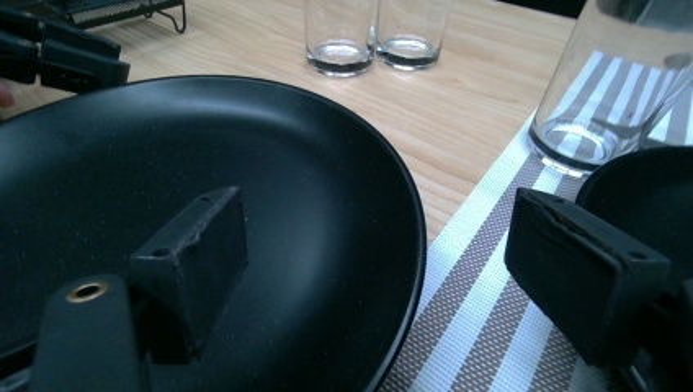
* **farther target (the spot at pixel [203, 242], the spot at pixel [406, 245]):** The spot at pixel [406, 245]
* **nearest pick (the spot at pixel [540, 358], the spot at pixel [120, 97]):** The spot at pixel [540, 358]
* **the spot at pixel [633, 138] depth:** 18.9cm
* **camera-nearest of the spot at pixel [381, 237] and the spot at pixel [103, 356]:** The spot at pixel [103, 356]
